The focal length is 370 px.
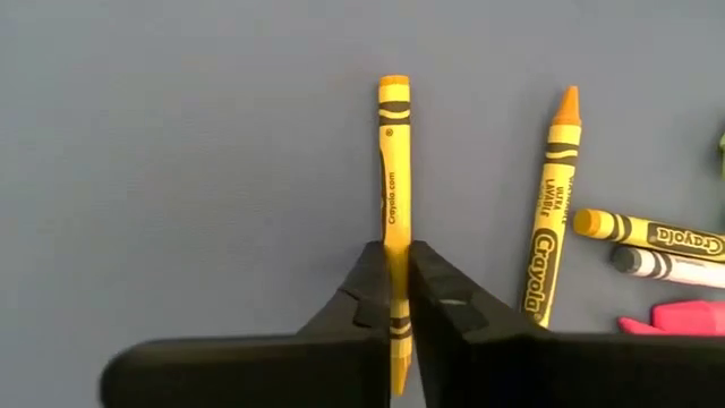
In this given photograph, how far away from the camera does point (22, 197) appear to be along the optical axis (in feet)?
0.301

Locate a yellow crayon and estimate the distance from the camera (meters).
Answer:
[394,159], 0.098 meters

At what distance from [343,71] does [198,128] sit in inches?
1.62

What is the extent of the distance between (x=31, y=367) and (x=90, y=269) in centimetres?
2.9

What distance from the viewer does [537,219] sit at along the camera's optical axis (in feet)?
0.357

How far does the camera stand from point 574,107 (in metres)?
0.105

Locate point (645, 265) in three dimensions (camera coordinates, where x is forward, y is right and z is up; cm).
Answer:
(11.0, 8.5, -1.8)

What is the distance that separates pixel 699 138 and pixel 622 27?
0.145 ft

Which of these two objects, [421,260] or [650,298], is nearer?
[421,260]

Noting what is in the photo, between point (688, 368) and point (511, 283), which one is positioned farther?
point (511, 283)

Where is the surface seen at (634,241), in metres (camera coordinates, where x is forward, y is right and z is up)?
(0.110, 0.082, -0.011)

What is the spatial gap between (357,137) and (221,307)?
0.059 m

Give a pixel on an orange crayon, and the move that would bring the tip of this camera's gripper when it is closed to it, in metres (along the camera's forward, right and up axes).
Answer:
[553,204], offset (-0.003, 0.044, 0.018)

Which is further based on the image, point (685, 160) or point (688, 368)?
point (685, 160)

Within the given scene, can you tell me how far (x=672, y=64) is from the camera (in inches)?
4.49

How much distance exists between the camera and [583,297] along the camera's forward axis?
0.116 metres

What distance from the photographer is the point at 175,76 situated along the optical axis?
0.095 meters

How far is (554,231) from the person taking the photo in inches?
4.17

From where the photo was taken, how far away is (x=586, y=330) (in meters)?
0.117
